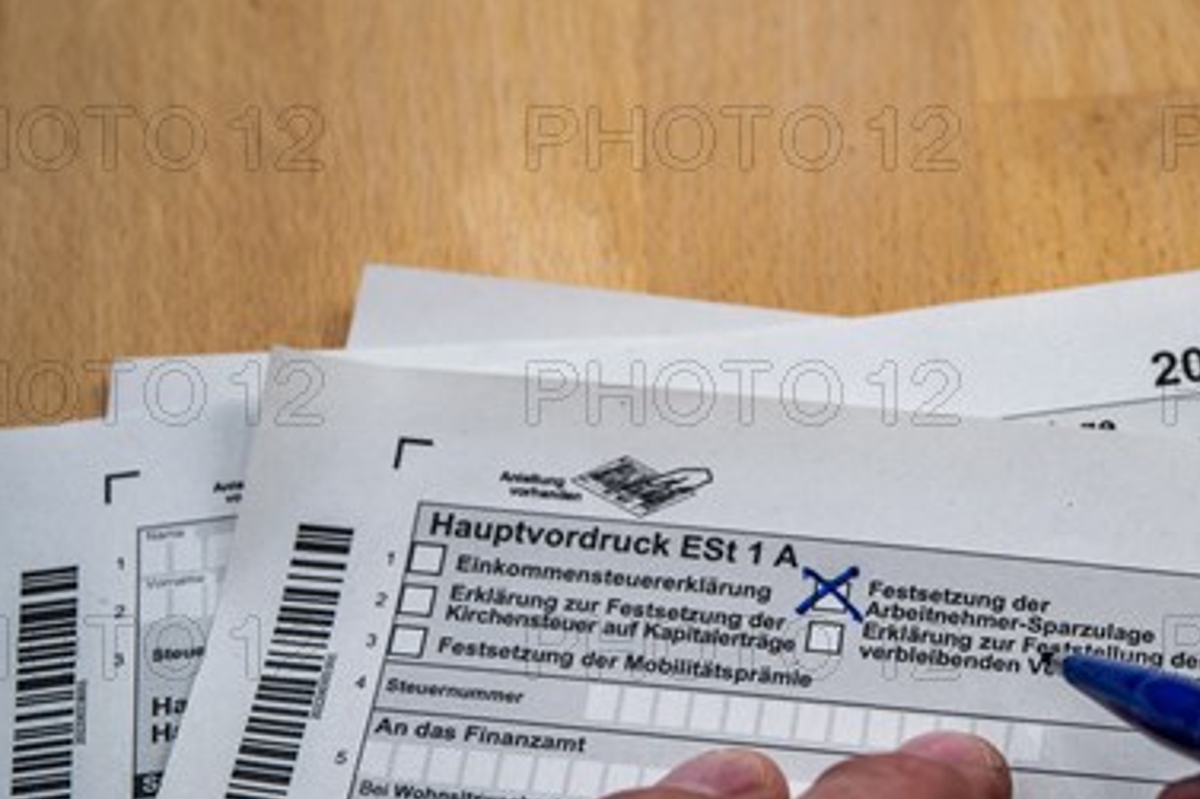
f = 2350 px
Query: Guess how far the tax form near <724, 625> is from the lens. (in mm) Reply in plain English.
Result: 333 mm from the camera.
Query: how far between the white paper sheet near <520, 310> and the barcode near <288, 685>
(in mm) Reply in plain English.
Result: I get 67 mm.
